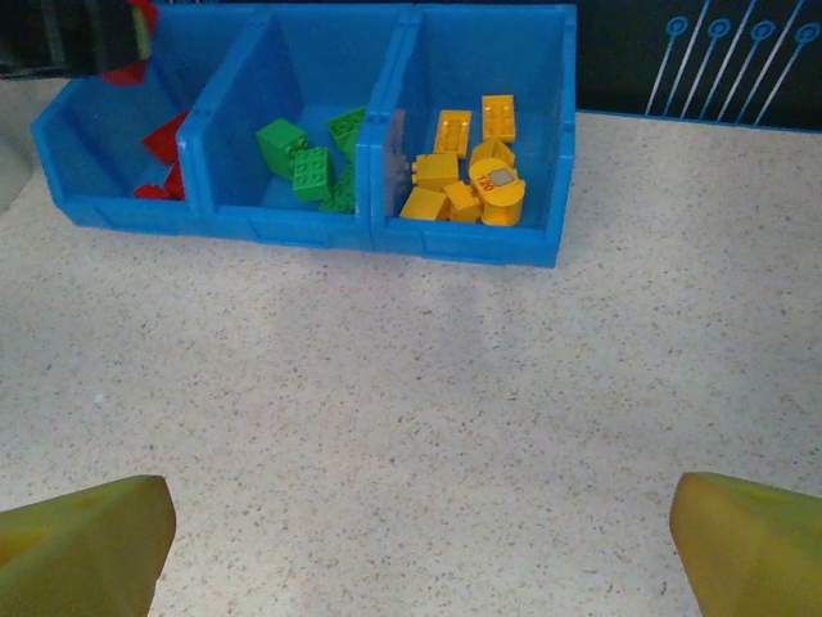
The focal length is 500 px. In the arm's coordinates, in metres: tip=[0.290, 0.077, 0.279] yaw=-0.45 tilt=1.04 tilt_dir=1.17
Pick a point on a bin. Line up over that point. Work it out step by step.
Bin: at (308, 225)
Spot straight below the gripper: (451, 601)
Gap right in the picture ≈ -0.108 m
Gap up in the picture ≈ 0.273 m
Picture right, in the arm's axes = (cos(yaw), sin(yaw)) = (cos(-0.45), sin(-0.45)) = (0.900, -0.435)
Picture up, in the arm's axes = (-sin(yaw), cos(yaw)) = (0.435, 0.900)
Move = gap right · picture right + gap up · picture up = -0.108 · (0.900, -0.435) + 0.273 · (0.435, 0.900) = (0.022, 0.293) m
New position = tip + move = (0.290, 0.077) + (0.022, 0.293) = (0.312, 0.370) m
Distance to move = √(0.022² + 0.293²) = 0.294 m
Lined up before the move (within 0.02 m)? 0.294 ≥ 0.02, so no
